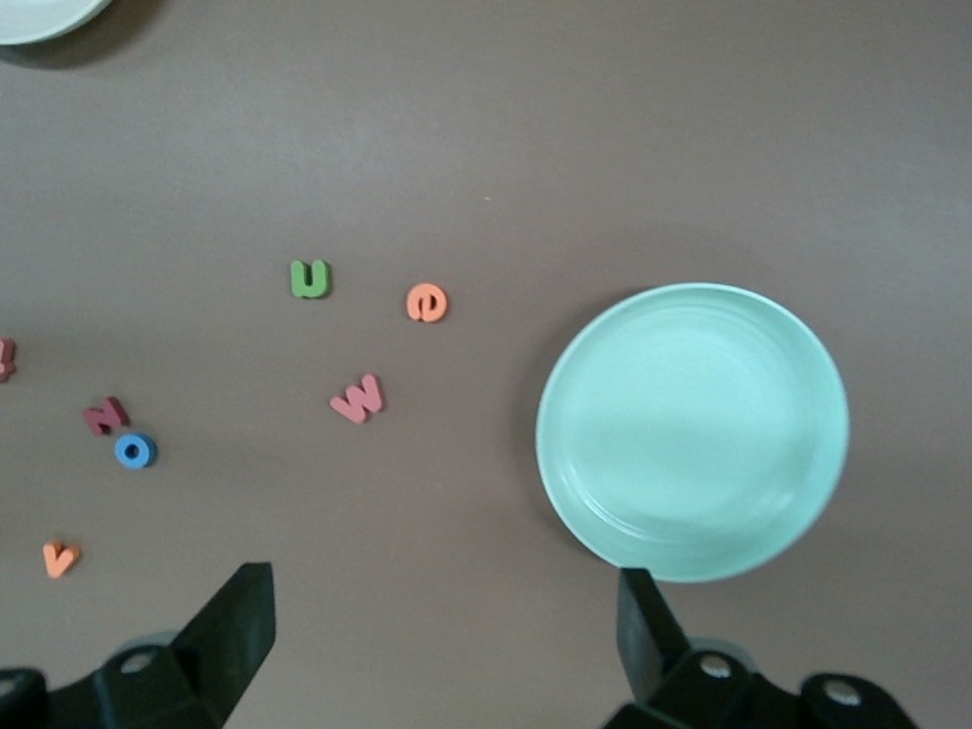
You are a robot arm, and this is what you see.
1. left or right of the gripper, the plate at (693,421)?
Right!
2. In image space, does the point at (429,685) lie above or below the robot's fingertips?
Below.
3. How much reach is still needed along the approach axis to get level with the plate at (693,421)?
Roughly 23.3 centimeters.
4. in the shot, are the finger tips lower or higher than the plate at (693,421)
Lower.
